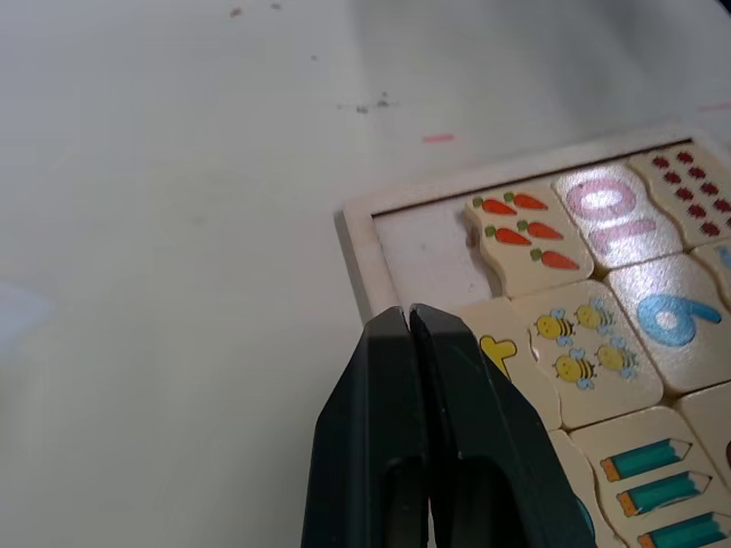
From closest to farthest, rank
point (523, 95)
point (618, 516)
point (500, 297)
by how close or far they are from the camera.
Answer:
point (618, 516)
point (500, 297)
point (523, 95)

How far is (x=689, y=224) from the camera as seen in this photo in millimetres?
135

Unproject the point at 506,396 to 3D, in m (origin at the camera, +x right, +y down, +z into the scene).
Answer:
(0.022, 0.019, 0.068)

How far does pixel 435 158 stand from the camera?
0.523 ft

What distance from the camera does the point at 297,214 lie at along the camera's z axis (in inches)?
5.94

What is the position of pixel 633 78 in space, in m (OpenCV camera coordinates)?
(0.105, -0.076, 0.174)

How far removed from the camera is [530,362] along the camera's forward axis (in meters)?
0.117

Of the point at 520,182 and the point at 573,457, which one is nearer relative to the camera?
the point at 573,457

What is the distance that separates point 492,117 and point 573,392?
0.343ft

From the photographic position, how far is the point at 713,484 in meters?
0.100

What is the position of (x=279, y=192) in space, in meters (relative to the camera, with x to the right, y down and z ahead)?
(-0.030, -0.028, 0.156)

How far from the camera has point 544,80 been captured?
0.577ft

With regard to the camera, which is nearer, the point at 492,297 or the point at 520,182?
the point at 492,297

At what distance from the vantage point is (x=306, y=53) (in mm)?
193

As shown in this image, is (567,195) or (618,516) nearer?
(618,516)

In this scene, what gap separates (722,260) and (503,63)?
10.9 centimetres

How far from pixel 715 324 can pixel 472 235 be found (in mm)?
69

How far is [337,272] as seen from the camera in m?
0.139

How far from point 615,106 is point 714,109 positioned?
3.5 centimetres

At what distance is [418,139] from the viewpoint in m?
0.164

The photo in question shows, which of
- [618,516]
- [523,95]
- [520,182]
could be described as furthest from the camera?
[523,95]

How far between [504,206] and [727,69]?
4.62 inches

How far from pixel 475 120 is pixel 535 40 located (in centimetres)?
5.5
